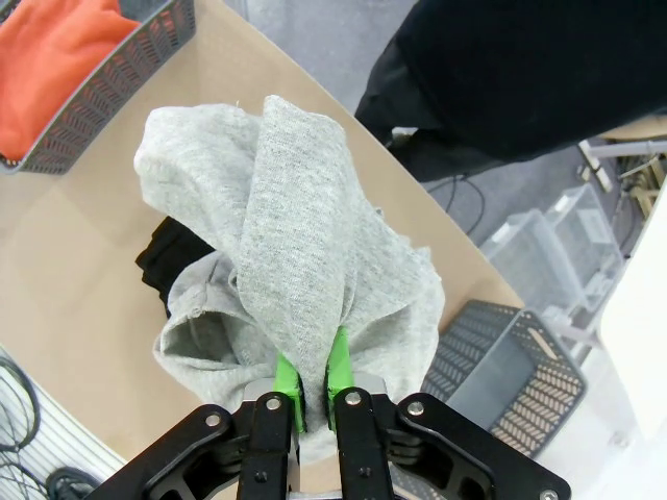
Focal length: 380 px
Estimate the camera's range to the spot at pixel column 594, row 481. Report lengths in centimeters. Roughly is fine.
112
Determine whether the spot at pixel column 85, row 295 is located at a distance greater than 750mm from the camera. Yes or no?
no
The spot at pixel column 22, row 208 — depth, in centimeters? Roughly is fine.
40
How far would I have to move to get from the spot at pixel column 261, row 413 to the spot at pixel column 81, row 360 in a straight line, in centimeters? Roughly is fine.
49
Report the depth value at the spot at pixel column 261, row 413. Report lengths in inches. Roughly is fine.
4
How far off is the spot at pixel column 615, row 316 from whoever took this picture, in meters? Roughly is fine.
0.63
